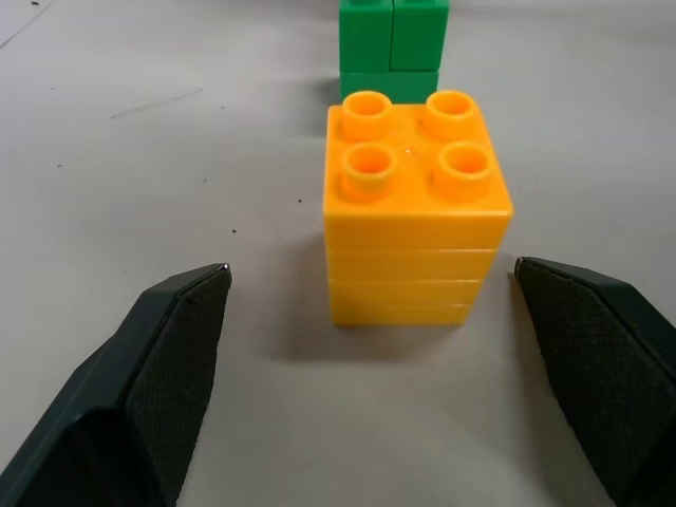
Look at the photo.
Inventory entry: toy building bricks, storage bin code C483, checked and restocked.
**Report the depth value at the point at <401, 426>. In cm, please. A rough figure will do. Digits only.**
8

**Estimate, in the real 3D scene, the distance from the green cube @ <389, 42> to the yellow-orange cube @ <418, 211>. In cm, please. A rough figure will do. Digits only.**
8

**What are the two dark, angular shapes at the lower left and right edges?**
Gripper fingers

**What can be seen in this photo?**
There is a yellow-orange stack of toy bricks, some green bricks behind it, and two black gripper fingers over a pale grey surface.

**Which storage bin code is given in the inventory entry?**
The storage bin code is C483.

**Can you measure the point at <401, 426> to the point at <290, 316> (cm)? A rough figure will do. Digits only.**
3

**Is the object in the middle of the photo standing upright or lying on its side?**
It is standing upright with its round studs facing up.

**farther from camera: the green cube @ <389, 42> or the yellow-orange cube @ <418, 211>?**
green cube

